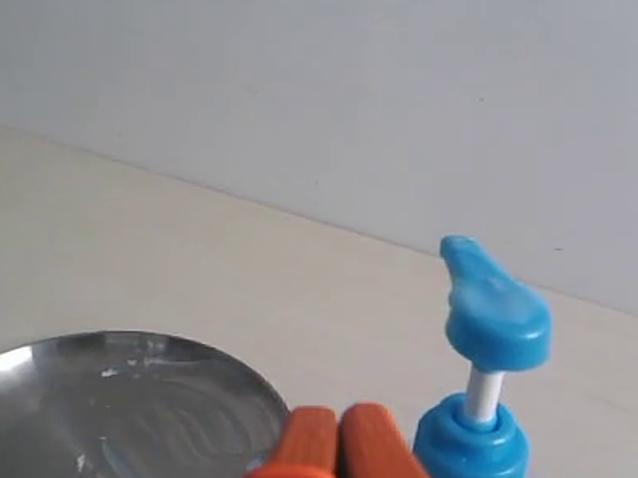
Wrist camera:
### Tell me the distance from the viewpoint to the surface at <428, 272>. A rough figure will do.
77 centimetres

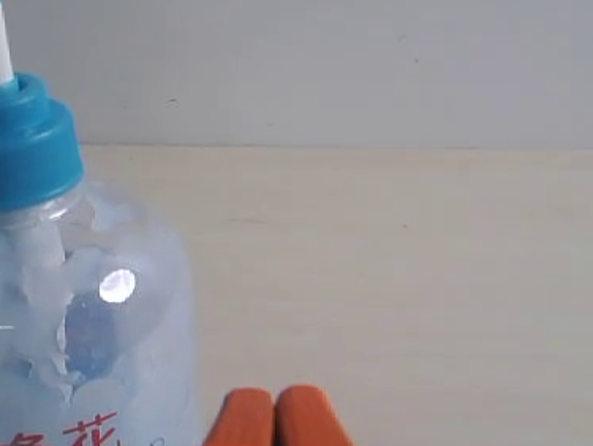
### Tell me the distance from the viewpoint to the surface at <89, 51>. A rough figure will do.
67 centimetres

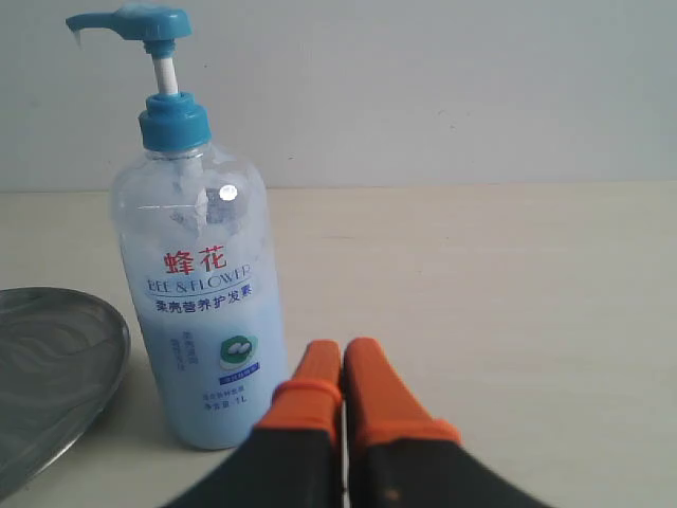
### Tell me the distance from the viewpoint to the surface at <483, 440>. A rough figure will do.
34 centimetres

